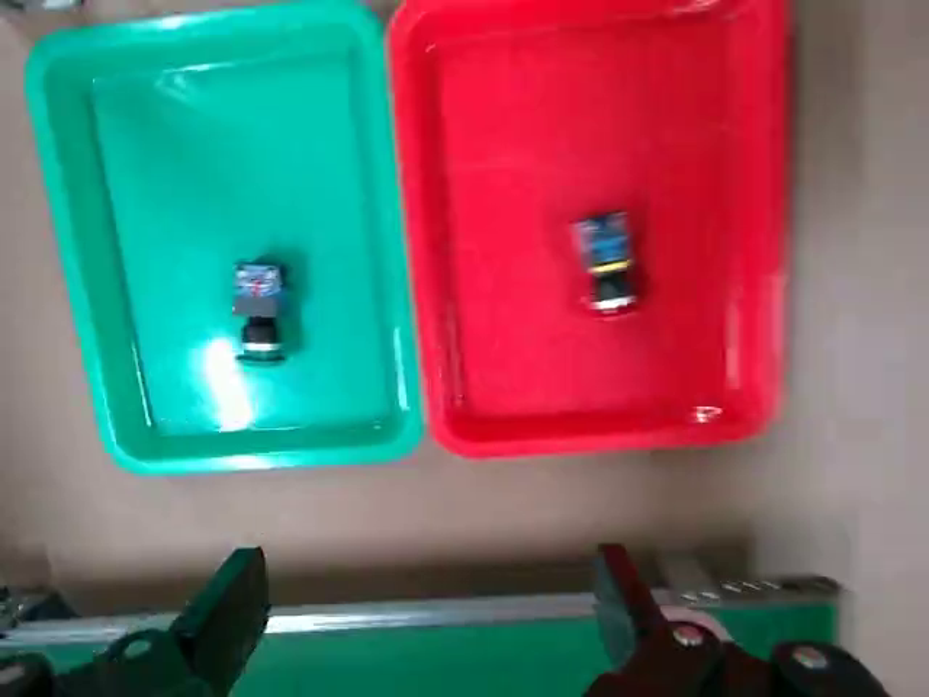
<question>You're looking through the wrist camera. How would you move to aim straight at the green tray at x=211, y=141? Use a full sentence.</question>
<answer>The alignment correction needed for the green tray at x=211, y=141 in the gripper's own frame is 7.4 inches left and 7.2 inches up.</answer>
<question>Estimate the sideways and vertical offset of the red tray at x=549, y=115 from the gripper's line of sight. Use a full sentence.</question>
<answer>The in-plane displacement between the gripper axis and the red tray at x=549, y=115 amounts to 2.7 inches right and 7.7 inches up.</answer>
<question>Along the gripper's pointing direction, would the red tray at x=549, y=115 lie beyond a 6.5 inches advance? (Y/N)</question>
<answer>Y</answer>
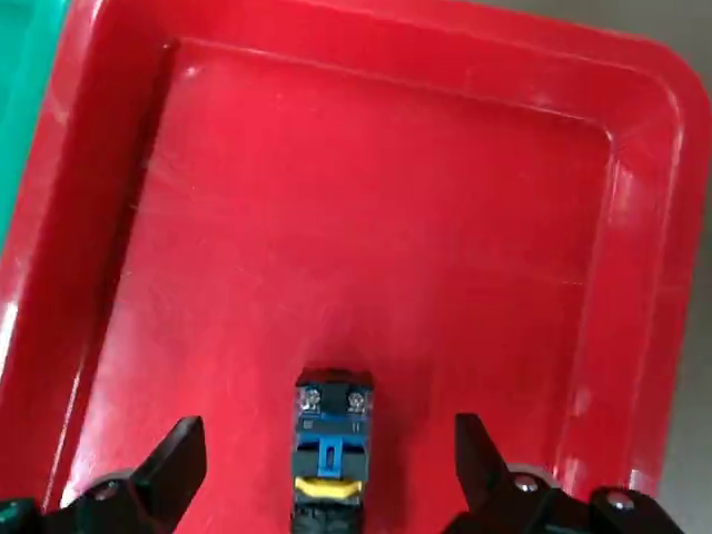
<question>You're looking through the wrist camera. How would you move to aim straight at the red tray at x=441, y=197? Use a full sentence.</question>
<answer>The alignment correction needed for the red tray at x=441, y=197 in the gripper's own frame is 1.8 inches right and 3.2 inches up.</answer>
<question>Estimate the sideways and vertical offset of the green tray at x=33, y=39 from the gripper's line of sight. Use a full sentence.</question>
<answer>The in-plane displacement between the gripper axis and the green tray at x=33, y=39 amounts to 4.8 inches left and 5.7 inches up.</answer>
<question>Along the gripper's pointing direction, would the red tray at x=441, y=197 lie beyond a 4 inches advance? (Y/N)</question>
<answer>N</answer>
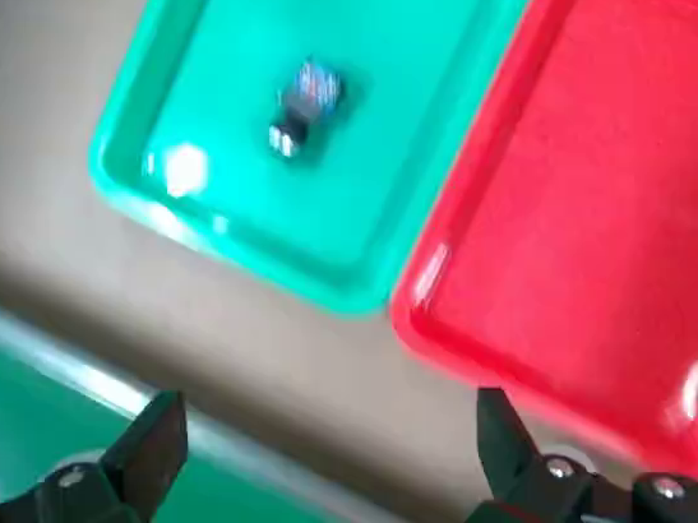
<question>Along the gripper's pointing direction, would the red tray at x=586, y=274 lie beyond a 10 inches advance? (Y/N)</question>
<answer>N</answer>
